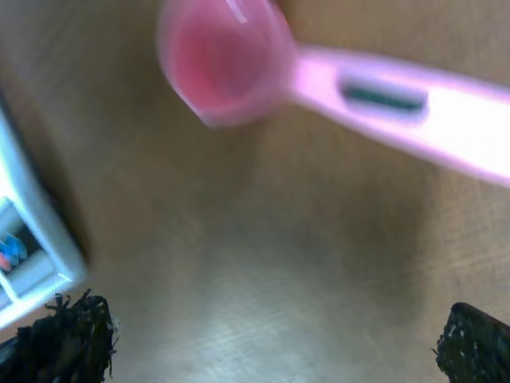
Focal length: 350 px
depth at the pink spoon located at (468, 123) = 9.9 centimetres
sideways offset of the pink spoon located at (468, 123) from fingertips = Right 5.4 centimetres
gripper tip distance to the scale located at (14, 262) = 21.8 centimetres
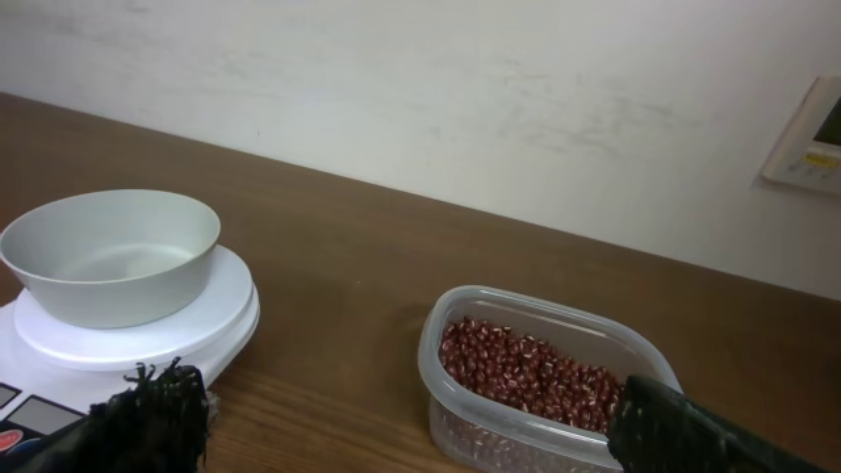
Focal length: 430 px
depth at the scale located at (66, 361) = 24.6 centimetres
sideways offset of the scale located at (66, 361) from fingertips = Left 20.5 centimetres
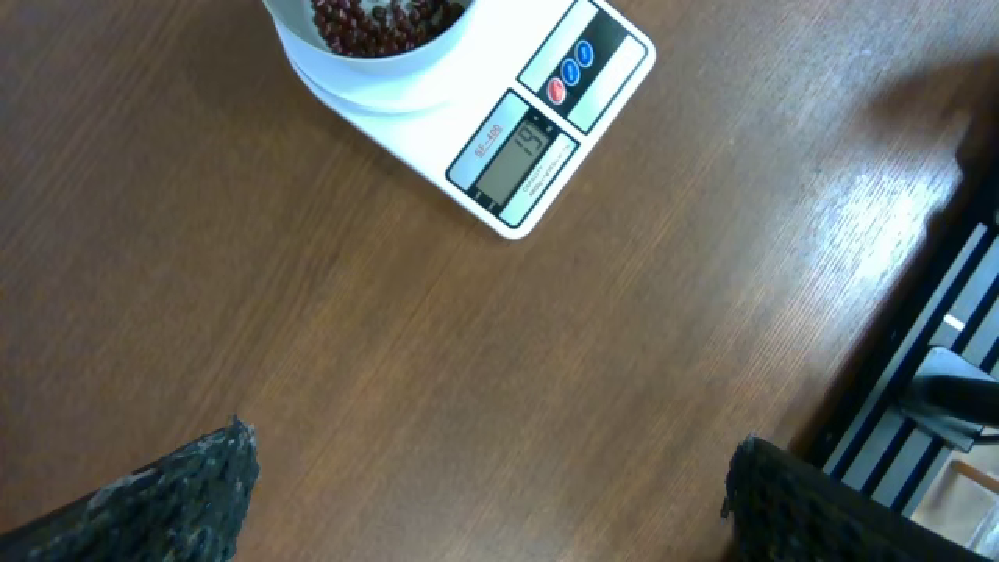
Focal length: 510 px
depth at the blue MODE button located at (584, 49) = 31.0 centimetres
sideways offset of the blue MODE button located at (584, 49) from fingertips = Right 5.2 centimetres
